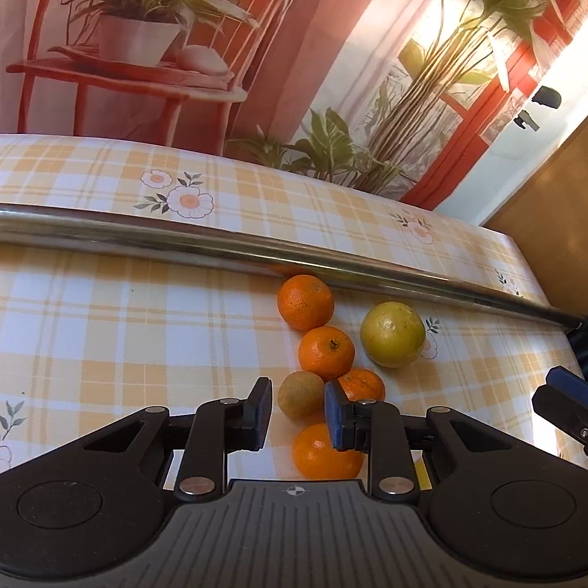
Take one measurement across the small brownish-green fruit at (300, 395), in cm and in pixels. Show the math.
True size ≈ 2.7 cm
Edges: (300, 371), (300, 419)
Size in pixels = 419 − 371 = 48 px
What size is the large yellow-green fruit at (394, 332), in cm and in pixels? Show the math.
True size ≈ 4.5 cm
Edges: (369, 358), (415, 312)
Size in pixels = √((415 − 369)² + (358 − 312)²) = 65 px
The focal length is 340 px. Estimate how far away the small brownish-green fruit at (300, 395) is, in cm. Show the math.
Depth = focal length × true size ÷ size in pixels = 340 × 2.7 ÷ 48 = 19.1 cm
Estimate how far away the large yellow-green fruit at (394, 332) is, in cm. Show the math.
Depth = focal length × true size ÷ size in pixels = 340 × 4.5 ÷ 65 = 23.5 cm
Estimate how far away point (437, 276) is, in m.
0.287
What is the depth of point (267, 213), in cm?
28.4
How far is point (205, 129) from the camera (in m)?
0.545
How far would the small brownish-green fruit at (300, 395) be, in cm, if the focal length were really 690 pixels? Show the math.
Depth = focal length × true size ÷ size in pixels = 690 × 2.7 ÷ 48 = 38.8 cm
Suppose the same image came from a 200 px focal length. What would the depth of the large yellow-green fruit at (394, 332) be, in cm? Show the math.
Depth = focal length × true size ÷ size in pixels = 200 × 4.5 ÷ 65 = 13.8 cm
